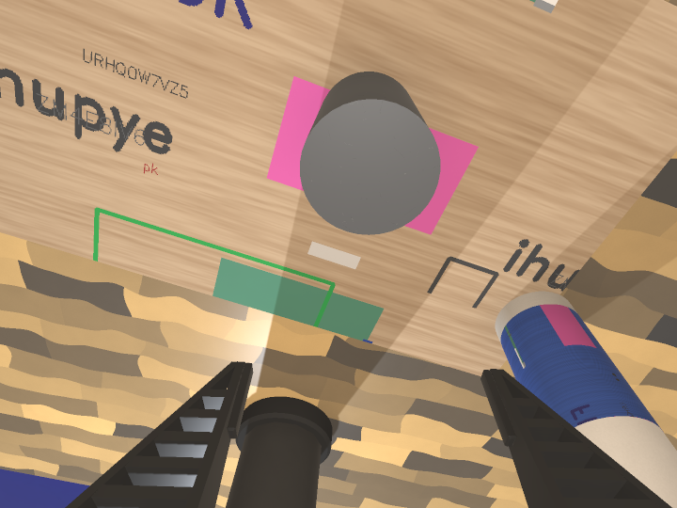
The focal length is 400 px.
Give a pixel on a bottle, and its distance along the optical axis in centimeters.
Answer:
[585, 387], 21.6 centimeters

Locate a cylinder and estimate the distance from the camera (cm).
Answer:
(369, 156), 15.8 cm

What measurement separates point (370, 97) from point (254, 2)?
0.11 metres

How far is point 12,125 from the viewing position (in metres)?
0.24

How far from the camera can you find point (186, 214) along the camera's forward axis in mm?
271

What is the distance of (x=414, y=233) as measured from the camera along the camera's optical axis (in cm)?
27.0

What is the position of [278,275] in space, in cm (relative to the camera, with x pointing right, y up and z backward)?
(-4.4, -1.6, -29.3)

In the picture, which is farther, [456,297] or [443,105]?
[456,297]

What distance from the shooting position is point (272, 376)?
13.77 inches

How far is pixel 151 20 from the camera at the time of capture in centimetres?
21.2

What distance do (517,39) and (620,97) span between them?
6.8 cm

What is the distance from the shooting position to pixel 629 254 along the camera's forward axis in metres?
0.27

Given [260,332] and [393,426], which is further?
[393,426]

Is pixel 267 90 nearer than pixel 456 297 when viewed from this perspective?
Yes

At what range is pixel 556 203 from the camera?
0.831 feet

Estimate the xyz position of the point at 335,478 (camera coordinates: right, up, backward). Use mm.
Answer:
(-4, -241, -426)

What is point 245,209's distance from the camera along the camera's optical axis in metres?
0.27

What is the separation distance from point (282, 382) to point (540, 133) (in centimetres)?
27.7

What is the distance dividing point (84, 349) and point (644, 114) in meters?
0.44
